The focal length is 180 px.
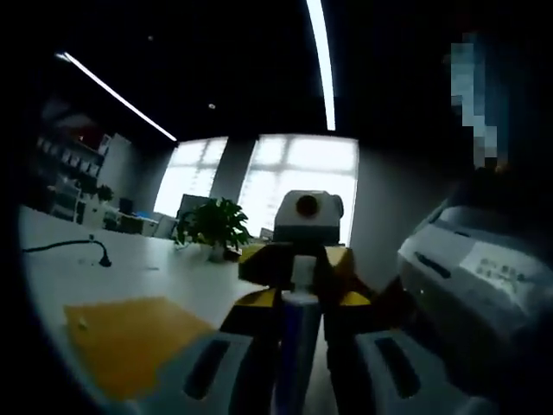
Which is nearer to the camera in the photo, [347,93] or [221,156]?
[347,93]

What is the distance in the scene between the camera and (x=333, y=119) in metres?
2.343

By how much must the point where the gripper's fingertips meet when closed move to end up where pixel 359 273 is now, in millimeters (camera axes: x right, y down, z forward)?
(930, 811, 2238)

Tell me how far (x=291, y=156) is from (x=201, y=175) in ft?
6.337

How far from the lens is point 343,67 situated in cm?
184.7

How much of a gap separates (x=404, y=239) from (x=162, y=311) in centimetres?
277.0

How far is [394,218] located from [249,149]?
2811 millimetres

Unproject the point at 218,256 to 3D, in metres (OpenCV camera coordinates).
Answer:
(-0.458, 0.261, 1.001)

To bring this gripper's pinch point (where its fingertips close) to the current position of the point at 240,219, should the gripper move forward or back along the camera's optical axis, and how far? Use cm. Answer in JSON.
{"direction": "forward", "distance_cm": 103.0}

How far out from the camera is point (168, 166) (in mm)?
3750

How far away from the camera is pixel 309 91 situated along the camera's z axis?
2426mm

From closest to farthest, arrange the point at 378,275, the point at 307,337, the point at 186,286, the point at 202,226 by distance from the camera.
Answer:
the point at 307,337 → the point at 186,286 → the point at 202,226 → the point at 378,275

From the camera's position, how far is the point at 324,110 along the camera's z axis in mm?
2779

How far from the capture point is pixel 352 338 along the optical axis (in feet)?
0.202

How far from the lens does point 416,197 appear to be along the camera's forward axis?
2356 millimetres

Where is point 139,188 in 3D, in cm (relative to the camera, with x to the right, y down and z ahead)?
(-425.9, -65.7, 360.9)

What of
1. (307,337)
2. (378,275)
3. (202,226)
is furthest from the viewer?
(378,275)

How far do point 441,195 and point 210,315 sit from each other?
3217 mm

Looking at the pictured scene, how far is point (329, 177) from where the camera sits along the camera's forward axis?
9.345ft

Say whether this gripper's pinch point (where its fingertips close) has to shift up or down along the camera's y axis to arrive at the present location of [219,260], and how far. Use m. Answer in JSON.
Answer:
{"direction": "down", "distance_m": 0.236}

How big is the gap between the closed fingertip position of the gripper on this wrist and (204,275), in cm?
62.6

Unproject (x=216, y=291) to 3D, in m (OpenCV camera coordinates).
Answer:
(-0.236, 0.239, 0.477)

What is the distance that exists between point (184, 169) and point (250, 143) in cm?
175.9

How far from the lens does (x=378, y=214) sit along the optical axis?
2.485m

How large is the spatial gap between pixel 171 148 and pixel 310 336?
528.5 cm

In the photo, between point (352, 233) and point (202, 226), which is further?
point (352, 233)

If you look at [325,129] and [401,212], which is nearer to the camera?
[401,212]
